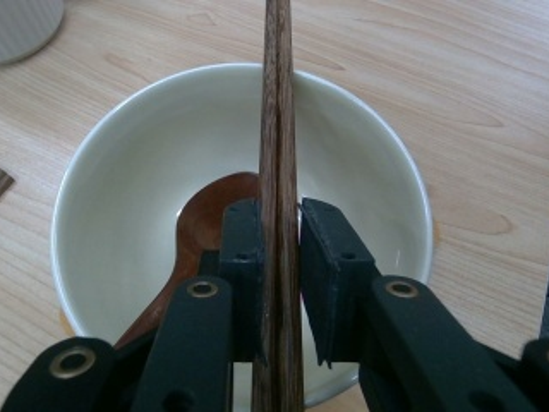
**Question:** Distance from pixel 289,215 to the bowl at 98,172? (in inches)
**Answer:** 2.9 in.

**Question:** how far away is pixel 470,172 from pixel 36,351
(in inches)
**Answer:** 9.3 in.

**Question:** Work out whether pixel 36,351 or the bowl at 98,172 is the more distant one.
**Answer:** Pixel 36,351.

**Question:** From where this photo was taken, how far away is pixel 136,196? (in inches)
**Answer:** 5.9 in.

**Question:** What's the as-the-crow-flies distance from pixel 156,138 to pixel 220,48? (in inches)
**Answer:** 4.7 in.

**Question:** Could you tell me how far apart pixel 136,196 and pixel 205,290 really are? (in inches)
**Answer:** 3.6 in.

